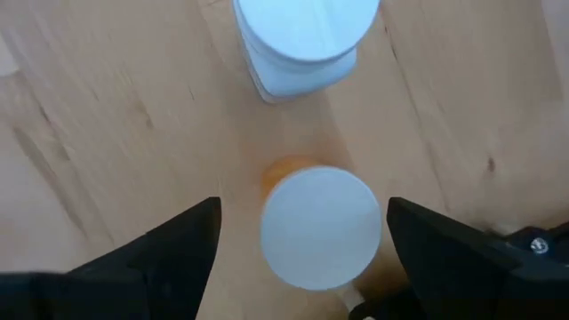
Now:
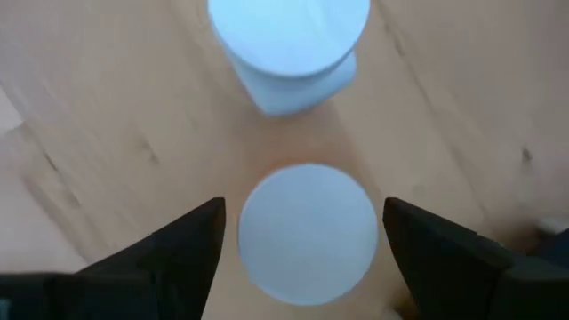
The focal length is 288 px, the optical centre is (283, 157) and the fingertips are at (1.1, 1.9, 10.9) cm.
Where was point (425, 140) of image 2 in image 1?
[406, 139]
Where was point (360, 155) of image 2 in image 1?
[347, 146]
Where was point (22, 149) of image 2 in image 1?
[15, 98]
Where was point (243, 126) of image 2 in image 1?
[239, 106]
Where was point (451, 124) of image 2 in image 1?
[430, 127]
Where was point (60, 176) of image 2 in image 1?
[52, 130]
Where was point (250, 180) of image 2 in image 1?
[241, 163]
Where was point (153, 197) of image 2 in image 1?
[147, 166]
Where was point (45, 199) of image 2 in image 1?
[34, 151]
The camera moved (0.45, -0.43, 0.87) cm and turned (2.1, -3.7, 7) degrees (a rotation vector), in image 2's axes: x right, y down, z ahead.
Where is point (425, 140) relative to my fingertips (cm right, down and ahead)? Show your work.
In image 1: (406, 139)
Lens distortion: small
Without the rotation = (406, 139) rotated by (-2.1, 3.7, -7) degrees = (426, 133)
Shift in y = 133 − 140 = -7 px, too small to triangulate
Estimated depth ≈ 15.3 cm
Right of the camera = (x − centre x) × depth / focal length = (425 − 283) × 15.3 / 288 = 7.5 cm
Down from the camera = (y − centre y) × depth / focal length = (140 − 157) × 15.3 / 288 = -0.9 cm
Offset = (right, down, depth) − fingertips = (7.5, -0.9, 15.3) − (1.1, 1.9, 10.9) = (6.4, -2.8, 4.4) cm
Between the fingers? no
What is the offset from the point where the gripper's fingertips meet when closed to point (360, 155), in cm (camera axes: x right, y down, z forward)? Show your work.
In image 1: (347, 146)
Lens distortion: small
Without the rotation = (347, 146) rotated by (-2.1, 3.7, -7) degrees = (365, 147)
Shift in y = 147 − 155 = -8 px, too small to triangulate
Estimated depth ≈ 15.3 cm
Right of the camera = (x − centre x) × depth / focal length = (360 − 283) × 15.3 / 288 = 4.1 cm
Down from the camera = (y − centre y) × depth / focal length = (155 − 157) × 15.3 / 288 = -0.1 cm
Offset = (right, down, depth) − fingertips = (4.1, -0.1, 15.3) − (1.1, 1.9, 10.9) = (3.0, -2.0, 4.4) cm
Between the fingers? no
